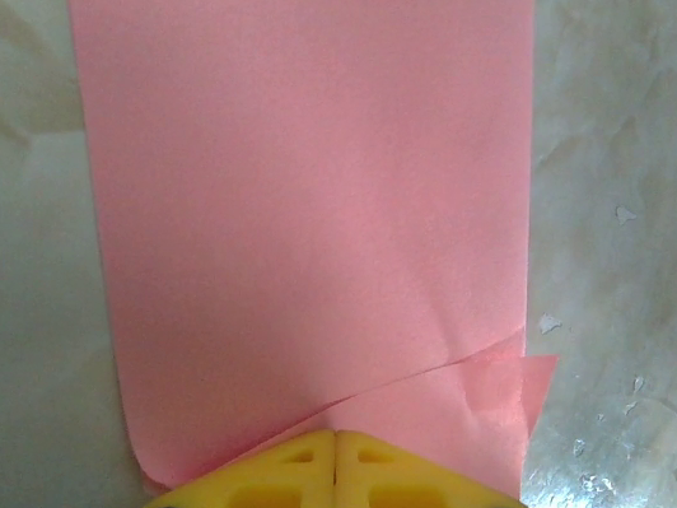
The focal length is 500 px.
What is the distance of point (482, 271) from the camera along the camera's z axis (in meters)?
0.12

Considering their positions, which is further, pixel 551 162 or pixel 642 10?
pixel 642 10

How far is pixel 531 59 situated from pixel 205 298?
3.81 inches

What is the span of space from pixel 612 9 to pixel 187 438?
15.6 centimetres

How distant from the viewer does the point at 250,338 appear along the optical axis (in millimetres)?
80

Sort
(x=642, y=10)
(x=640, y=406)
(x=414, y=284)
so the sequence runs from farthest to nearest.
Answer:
(x=640, y=406) > (x=642, y=10) > (x=414, y=284)

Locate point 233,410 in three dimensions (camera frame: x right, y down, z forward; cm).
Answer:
(-1.7, 2.5, 8.0)

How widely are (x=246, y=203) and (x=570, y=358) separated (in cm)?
12.1

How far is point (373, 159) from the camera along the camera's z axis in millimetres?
93

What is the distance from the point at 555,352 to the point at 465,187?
6.7 centimetres

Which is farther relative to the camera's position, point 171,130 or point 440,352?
point 440,352

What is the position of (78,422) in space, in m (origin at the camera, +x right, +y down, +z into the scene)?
(-0.035, 0.022, 0.065)

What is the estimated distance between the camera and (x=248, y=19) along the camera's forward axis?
75mm

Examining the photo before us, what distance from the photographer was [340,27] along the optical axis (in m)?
0.09

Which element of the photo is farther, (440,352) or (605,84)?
(605,84)

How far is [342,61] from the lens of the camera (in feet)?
0.28

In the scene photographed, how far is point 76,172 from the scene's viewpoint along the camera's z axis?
2.44 inches

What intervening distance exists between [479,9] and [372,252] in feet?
0.19

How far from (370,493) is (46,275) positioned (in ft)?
0.17

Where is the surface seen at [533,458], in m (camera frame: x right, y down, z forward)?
(0.058, 0.061, 0.146)

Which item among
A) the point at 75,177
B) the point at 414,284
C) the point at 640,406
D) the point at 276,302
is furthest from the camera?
the point at 640,406

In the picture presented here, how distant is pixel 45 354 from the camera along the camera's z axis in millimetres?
62

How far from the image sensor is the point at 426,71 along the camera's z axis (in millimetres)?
99
